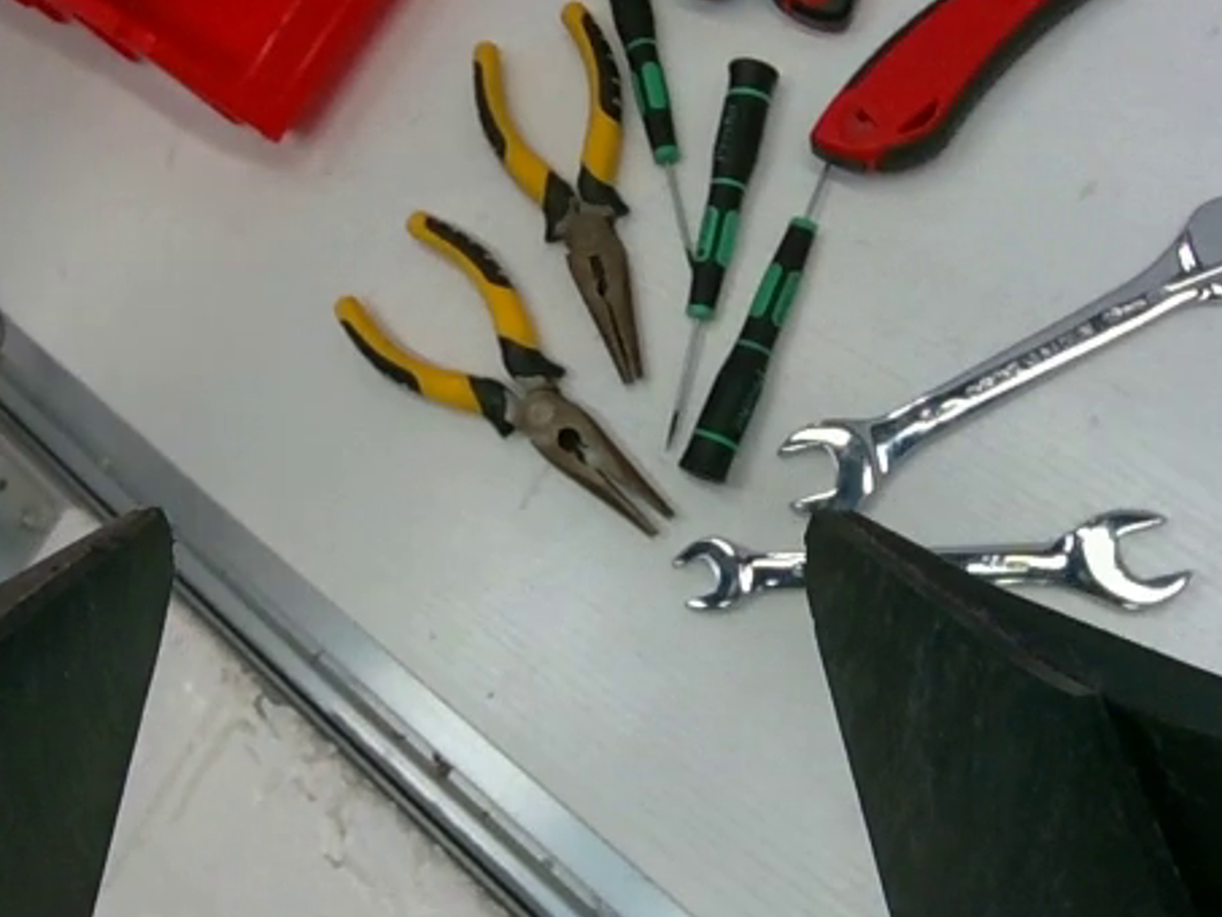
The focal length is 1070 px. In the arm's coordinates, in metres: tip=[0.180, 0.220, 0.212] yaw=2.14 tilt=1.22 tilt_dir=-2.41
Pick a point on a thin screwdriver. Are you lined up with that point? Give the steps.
Thin screwdriver: at (732, 403)
Going straight down, the gripper lands at: (783, 661)
Offset right in the picture ≈ -0.006 m
Offset up in the picture ≈ 0.083 m
Picture right, in the arm's axes = (cos(yaw), sin(yaw)) = (cos(2.14), sin(2.14)) = (-0.539, 0.842)
Picture up, in the arm's axes = (-sin(yaw), cos(yaw)) = (-0.842, -0.539)
Move = offset right × picture right + offset up × picture up = -0.006 × (-0.539, 0.842) + 0.083 × (-0.842, -0.539) = (-0.067, -0.050) m
New position = tip + move = (0.180, 0.220) + (-0.067, -0.050) = (0.113, 0.170) m
Distance to move = √((-0.067)² + (-0.050)²) = 0.084 m
Lined up (within 0.02 m)? 0.084 ≥ 0.02, so no
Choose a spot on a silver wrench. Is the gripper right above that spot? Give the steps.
Silver wrench: at (1080, 559)
Going straight down, the gripper lands at: (783, 661)
Offset right in the picture ≈ 0.090 m
Offset up in the picture ≈ 0.024 m
Picture right, in the arm's axes = (cos(yaw), sin(yaw)) = (cos(2.14), sin(2.14)) = (-0.539, 0.842)
Picture up, in the arm's axes = (-sin(yaw), cos(yaw)) = (-0.842, -0.539)
Move = offset right × picture right + offset up × picture up = 0.090 × (-0.539, 0.842) + 0.024 × (-0.842, -0.539) = (-0.069, 0.063) m
New position = tip + move = (0.180, 0.220) + (-0.069, 0.063) = (0.111, 0.283) m
Distance to move = √((-0.069)² + 0.063²) = 0.093 m
Lined up (within 0.02 m)? 0.093 ≥ 0.02, so no
